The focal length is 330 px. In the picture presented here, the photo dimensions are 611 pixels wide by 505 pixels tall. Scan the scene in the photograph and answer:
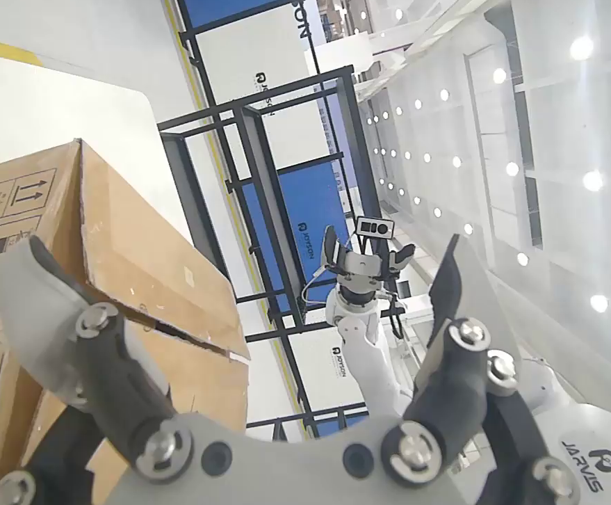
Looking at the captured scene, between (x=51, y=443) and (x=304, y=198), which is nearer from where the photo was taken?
(x=51, y=443)

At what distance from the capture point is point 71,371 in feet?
0.257

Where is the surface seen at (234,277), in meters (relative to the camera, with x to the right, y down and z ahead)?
(-0.637, 0.221, 2.999)

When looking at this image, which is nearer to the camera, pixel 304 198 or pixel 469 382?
pixel 469 382

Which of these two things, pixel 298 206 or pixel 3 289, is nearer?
pixel 3 289

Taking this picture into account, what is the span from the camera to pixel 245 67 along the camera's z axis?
2873 millimetres

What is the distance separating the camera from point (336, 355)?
11.376 feet

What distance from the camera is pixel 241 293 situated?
312.1 cm

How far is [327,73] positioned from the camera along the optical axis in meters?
0.903

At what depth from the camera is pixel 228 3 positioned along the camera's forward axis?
2.660 meters

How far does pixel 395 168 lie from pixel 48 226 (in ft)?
20.847

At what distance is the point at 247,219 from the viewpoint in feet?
10.884

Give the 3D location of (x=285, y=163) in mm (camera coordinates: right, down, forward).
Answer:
(-192, -849, 3118)

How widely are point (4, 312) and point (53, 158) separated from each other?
0.589 feet

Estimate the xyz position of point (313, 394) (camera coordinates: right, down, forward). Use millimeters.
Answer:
(77, 1470, 3568)

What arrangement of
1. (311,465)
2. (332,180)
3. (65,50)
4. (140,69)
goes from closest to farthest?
(311,465), (65,50), (140,69), (332,180)

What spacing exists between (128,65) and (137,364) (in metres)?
2.294

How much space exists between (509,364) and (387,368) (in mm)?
506

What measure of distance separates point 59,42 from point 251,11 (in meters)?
1.956

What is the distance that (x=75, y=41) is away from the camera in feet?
4.472

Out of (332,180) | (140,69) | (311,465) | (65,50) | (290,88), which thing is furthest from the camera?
(332,180)

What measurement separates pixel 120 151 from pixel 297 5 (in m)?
2.917

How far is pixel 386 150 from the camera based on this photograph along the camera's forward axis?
5.986 meters
